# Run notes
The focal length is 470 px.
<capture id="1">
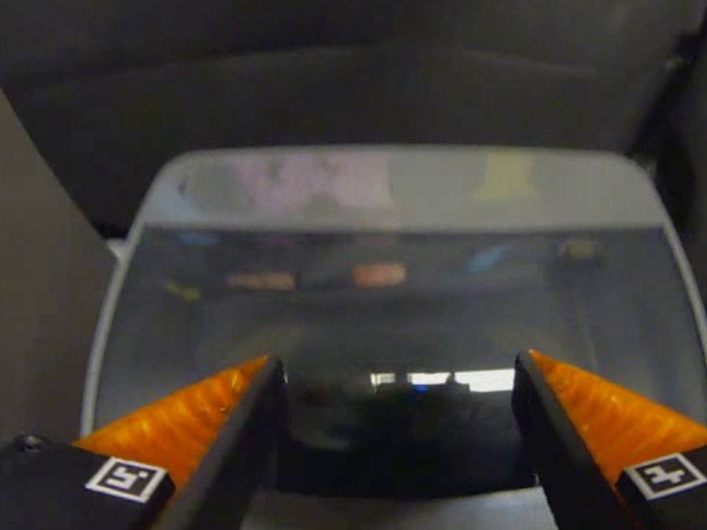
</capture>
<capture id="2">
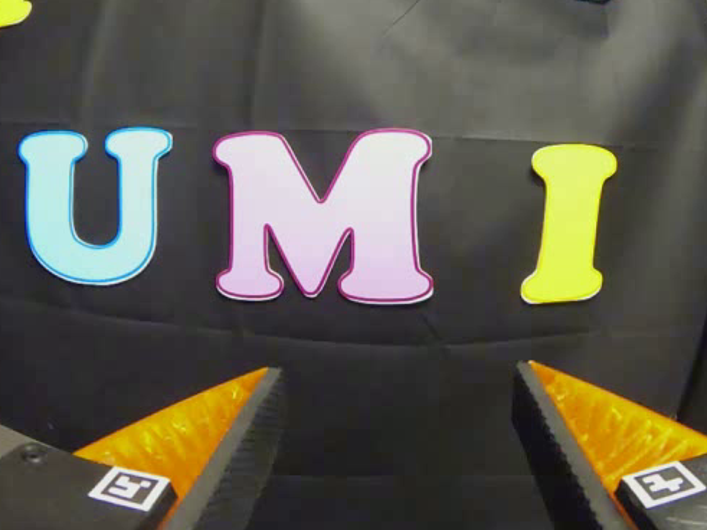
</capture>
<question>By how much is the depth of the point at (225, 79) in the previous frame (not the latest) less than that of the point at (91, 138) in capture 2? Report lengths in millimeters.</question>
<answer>93 mm</answer>
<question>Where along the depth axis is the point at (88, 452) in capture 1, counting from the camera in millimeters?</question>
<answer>85 mm</answer>
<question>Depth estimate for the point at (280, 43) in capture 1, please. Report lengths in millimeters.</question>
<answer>524 mm</answer>
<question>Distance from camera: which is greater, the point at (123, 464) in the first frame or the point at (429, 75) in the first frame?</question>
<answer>the point at (429, 75) in the first frame</answer>
